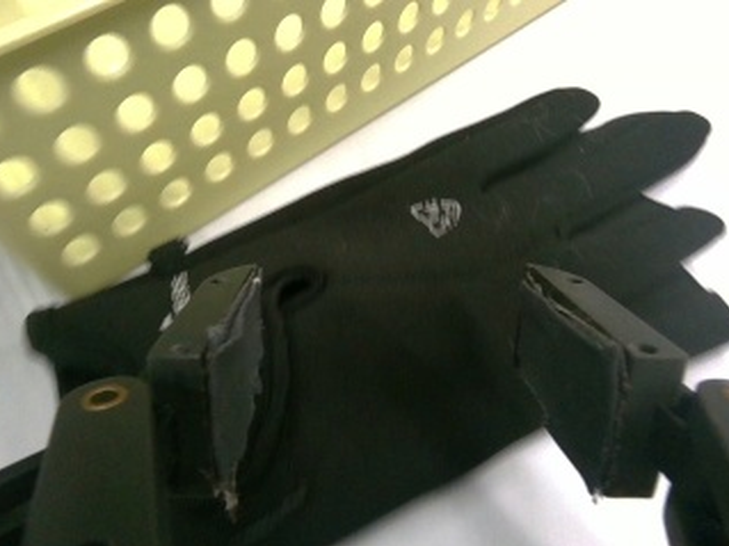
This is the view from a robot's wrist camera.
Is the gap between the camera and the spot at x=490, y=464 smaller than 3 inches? no
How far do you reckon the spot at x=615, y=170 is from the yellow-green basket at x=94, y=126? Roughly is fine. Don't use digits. six inches
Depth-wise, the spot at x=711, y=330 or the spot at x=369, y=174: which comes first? the spot at x=711, y=330
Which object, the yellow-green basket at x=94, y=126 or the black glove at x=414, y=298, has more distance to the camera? the black glove
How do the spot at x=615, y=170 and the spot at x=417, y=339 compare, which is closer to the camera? the spot at x=417, y=339
